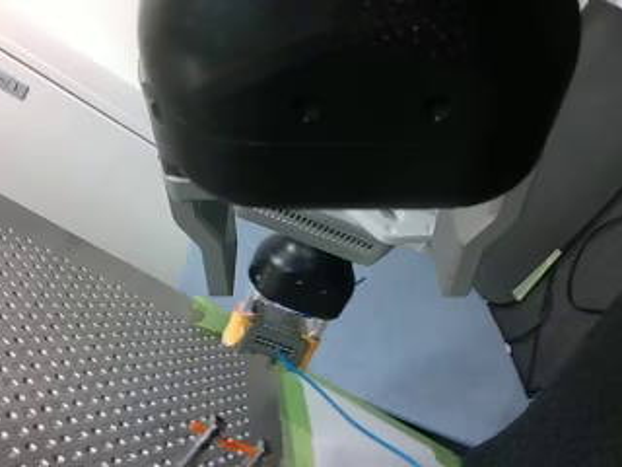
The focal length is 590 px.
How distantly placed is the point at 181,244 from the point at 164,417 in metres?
0.706

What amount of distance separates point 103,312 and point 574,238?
3.072ft

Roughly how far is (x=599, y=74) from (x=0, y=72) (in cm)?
110.9

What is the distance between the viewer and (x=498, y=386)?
1023mm

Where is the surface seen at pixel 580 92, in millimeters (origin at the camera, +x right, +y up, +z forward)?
(534, 279, 1204)

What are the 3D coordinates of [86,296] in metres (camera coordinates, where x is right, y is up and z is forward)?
(-0.223, -0.063, 0.579)

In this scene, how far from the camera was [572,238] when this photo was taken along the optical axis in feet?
3.843

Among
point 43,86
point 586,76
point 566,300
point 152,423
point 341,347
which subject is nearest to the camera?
point 152,423

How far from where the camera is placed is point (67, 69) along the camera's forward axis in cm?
108.2

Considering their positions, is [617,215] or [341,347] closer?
[341,347]

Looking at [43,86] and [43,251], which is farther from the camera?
[43,86]

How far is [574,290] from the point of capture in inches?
43.53

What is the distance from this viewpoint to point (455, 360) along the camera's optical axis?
1.023 meters

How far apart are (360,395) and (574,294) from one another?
1.676 ft

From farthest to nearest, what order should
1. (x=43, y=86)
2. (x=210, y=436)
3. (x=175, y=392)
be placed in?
(x=43, y=86) → (x=175, y=392) → (x=210, y=436)

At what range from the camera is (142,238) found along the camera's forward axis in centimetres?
116.3

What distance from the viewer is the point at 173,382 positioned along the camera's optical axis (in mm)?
551

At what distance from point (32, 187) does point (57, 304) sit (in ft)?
2.113

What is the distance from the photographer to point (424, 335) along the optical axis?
1.032m

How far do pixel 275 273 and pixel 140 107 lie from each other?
0.884m

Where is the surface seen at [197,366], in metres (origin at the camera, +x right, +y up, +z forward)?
(-0.117, -0.137, 0.601)

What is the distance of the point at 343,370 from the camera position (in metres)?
0.839

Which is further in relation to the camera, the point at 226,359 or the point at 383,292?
the point at 383,292
